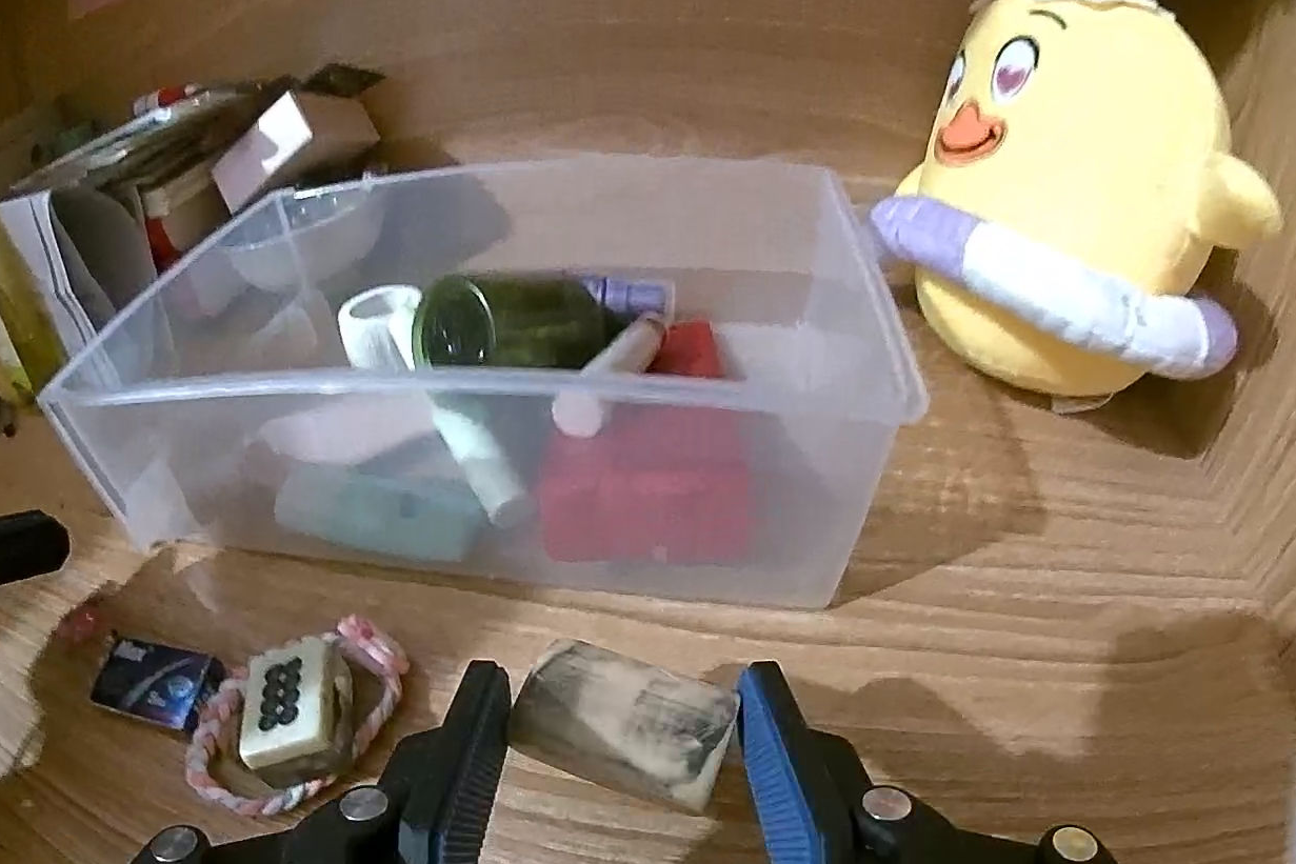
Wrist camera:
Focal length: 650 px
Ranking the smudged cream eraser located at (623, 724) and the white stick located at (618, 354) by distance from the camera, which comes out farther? the white stick
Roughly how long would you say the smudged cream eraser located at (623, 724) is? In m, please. 0.039 meters
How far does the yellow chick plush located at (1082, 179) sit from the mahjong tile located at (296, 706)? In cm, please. 27.3 centimeters
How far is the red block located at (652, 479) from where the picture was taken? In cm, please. 14.3 centimeters
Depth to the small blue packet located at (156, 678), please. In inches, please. 6.3 inches
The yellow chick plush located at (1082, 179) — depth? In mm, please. 146 millimeters
